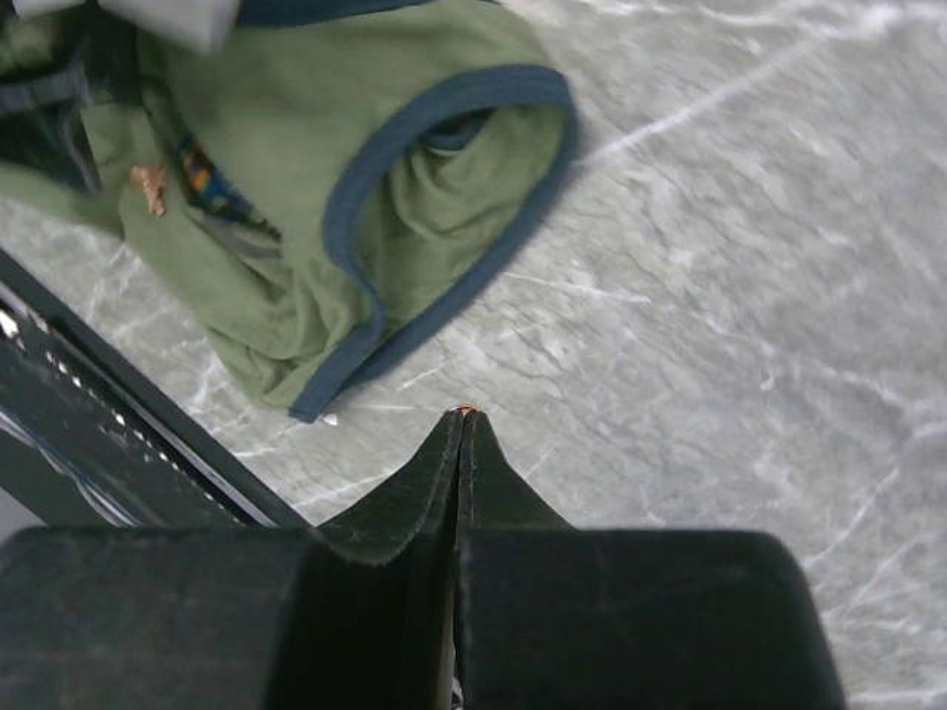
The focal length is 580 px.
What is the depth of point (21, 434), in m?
0.408
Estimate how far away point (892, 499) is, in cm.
33.5
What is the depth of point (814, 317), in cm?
31.5
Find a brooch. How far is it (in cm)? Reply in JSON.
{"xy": [147, 184], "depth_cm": 32.5}
